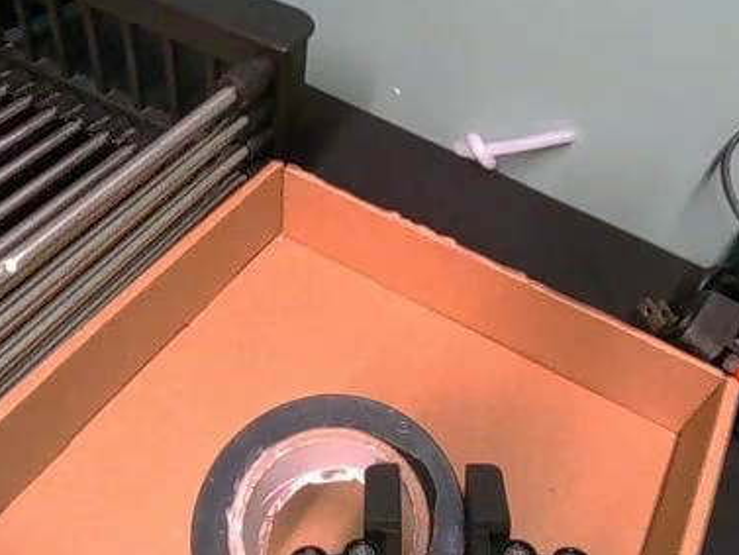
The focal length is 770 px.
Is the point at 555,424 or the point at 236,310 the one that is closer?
the point at 555,424

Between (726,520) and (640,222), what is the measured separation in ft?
0.515

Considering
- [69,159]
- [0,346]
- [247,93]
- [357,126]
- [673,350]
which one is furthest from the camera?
[357,126]

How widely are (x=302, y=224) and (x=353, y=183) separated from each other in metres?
0.054

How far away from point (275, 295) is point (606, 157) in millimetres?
173

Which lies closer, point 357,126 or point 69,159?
point 69,159

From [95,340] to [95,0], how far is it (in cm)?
16.3

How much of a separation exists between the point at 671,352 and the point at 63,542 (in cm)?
21.5

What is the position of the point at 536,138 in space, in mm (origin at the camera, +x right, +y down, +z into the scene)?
(83, -70, 381)

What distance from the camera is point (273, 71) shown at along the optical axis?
306 millimetres

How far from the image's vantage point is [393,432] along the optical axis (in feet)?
0.626

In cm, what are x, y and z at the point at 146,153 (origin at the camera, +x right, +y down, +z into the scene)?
(-7.5, -4.2, 26.3)

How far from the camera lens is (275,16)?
1.033ft

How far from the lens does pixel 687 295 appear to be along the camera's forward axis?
35.0 cm

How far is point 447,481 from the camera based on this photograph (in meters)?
0.184

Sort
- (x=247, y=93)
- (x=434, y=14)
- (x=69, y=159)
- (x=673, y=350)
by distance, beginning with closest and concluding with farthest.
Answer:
(x=673, y=350), (x=247, y=93), (x=69, y=159), (x=434, y=14)

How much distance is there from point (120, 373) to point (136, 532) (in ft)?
0.189

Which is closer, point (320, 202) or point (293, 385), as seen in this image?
point (293, 385)

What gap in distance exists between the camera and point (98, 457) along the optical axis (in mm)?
270

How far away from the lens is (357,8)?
15.78 inches

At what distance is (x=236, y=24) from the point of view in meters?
0.310

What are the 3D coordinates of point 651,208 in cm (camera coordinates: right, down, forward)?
(13.9, -3.4, 37.2)

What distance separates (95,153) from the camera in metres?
0.366
